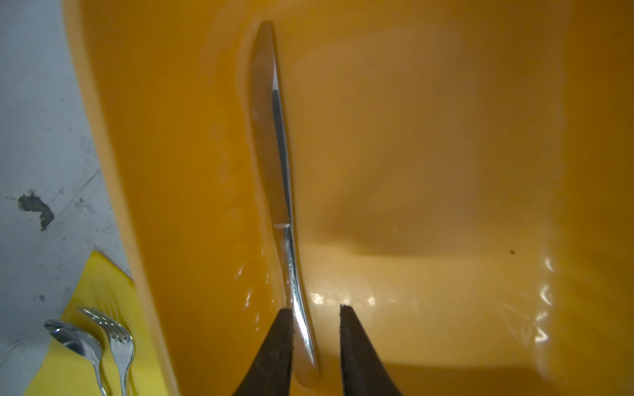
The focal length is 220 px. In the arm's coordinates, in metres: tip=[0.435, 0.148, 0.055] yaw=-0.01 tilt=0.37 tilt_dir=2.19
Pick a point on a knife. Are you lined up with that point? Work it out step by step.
Knife: pixel (267, 117)
Going straight down, the gripper lands at: (324, 276)
Gap right in the image ~ -0.028 m
Gap up in the image ~ 0.081 m
Image right, in the arm's axes = (cos(yaw), sin(yaw)) = (cos(-0.01), sin(-0.01)) = (1.000, -0.010)
Image up, in the arm's axes = (-sin(yaw), cos(yaw)) = (0.010, 1.000)
Move = gap right * image right + gap up * image up = -0.028 * (1.000, -0.010) + 0.081 * (0.010, 1.000) = (-0.027, 0.081) m
Target = tip + move = (0.435, 0.148) + (-0.027, 0.081) = (0.408, 0.229) m
Length of the move = sqrt((-0.027)**2 + 0.081**2) = 0.085 m
Lined up (within 0.02 m)? 0.085 >= 0.02, so no
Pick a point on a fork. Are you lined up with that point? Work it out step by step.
Fork: pixel (120, 337)
Going straight down, the gripper lands at: (324, 276)
Gap right in the image ~ -0.154 m
Gap up in the image ~ -0.064 m
Image right, in the arm's axes = (cos(yaw), sin(yaw)) = (cos(-0.01), sin(-0.01)) = (1.000, -0.010)
Image up, in the arm's axes = (-sin(yaw), cos(yaw)) = (0.010, 1.000)
Move = gap right * image right + gap up * image up = -0.154 * (1.000, -0.010) + (-0.064) * (0.010, 1.000) = (-0.155, -0.062) m
Target = tip + move = (0.435, 0.148) + (-0.155, -0.062) = (0.280, 0.086) m
Length of the move = sqrt((-0.155)**2 + (-0.062)**2) = 0.167 m
Lined up (within 0.02 m)? 0.167 >= 0.02, so no
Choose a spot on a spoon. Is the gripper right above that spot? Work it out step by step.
Spoon: pixel (64, 332)
Going straight down, the gripper lands at: (324, 276)
Gap right in the image ~ -0.183 m
Gap up in the image ~ -0.054 m
Image right, in the arm's axes = (cos(yaw), sin(yaw)) = (cos(-0.01), sin(-0.01)) = (1.000, -0.010)
Image up, in the arm's axes = (-sin(yaw), cos(yaw)) = (0.010, 1.000)
Move = gap right * image right + gap up * image up = -0.183 * (1.000, -0.010) + (-0.054) * (0.010, 1.000) = (-0.184, -0.052) m
Target = tip + move = (0.435, 0.148) + (-0.184, -0.052) = (0.251, 0.096) m
Length of the move = sqrt((-0.184)**2 + (-0.052)**2) = 0.191 m
Lined up (within 0.02 m)? 0.191 >= 0.02, so no
